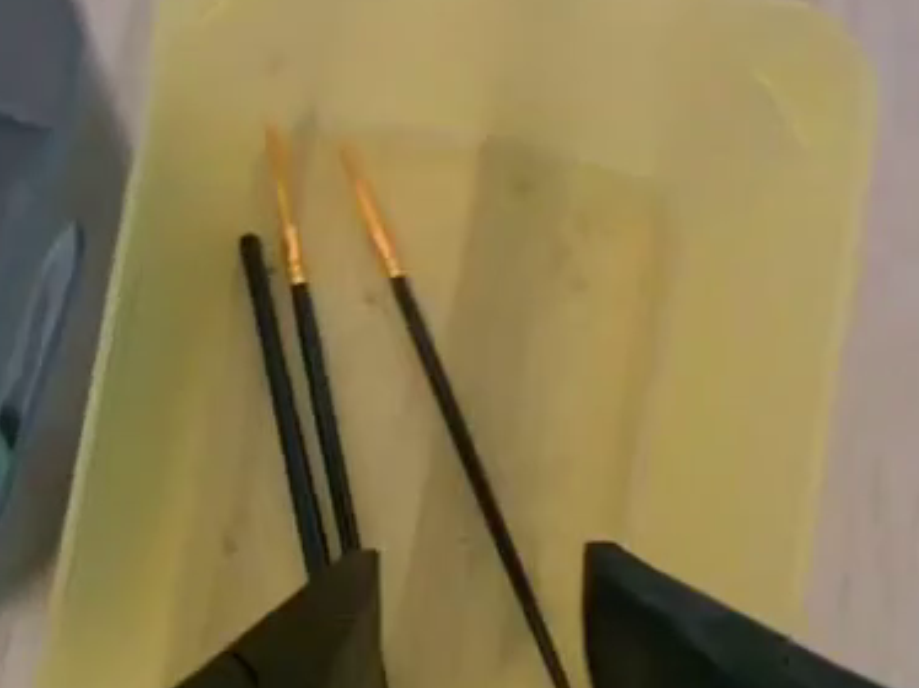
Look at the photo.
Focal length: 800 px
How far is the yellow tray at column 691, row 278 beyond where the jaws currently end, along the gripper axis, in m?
Estimated 0.114 m.

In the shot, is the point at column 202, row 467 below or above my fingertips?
The point at column 202, row 467 appears above the fingertips in the shot.

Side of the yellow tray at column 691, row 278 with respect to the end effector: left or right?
Right, no doubt.

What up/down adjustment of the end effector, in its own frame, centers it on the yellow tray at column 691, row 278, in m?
It's 0.022 m up.

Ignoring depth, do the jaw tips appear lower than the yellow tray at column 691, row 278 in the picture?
Yes.

